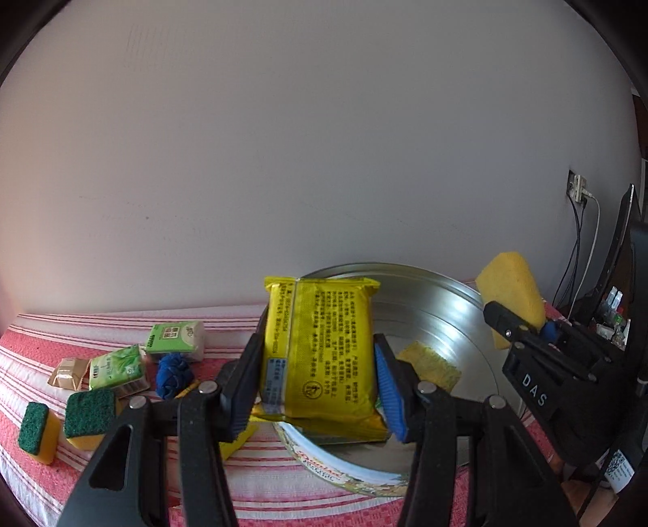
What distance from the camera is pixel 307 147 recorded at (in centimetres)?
26.8

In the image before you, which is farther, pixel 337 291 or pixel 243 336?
pixel 243 336

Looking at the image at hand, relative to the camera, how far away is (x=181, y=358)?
22.0 centimetres

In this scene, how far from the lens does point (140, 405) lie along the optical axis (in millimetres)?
60

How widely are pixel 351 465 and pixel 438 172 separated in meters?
0.366

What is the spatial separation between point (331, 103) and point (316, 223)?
157 mm

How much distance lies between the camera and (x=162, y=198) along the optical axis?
0.258 meters

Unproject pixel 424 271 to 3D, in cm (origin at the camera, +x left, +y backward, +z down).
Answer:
(-14.6, -31.7, -0.6)

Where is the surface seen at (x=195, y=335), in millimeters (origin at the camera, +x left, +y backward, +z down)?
(136, -247, 65)

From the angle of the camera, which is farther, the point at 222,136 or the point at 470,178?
the point at 470,178

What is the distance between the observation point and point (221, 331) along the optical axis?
293mm

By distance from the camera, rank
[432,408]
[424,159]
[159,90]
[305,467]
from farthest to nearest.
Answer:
[424,159] → [159,90] → [305,467] → [432,408]

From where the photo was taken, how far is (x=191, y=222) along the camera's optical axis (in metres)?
0.282

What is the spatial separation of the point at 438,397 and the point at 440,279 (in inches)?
10.89

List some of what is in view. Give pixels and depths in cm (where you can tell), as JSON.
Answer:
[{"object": "yellow snack packet", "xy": [320, 349], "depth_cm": 10.5}, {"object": "round cookie tin", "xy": [438, 296], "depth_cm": 31.7}, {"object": "small tan packet", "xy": [69, 371]}, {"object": "yellow sponge", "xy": [429, 361], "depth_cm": 22.5}, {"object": "red-striped cloth", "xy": [53, 324]}, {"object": "green tissue pack", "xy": [118, 367], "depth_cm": 18.4}]

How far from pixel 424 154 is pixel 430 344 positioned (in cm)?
25.9

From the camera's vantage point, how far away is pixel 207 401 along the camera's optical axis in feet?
0.220

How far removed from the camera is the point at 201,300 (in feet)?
1.104
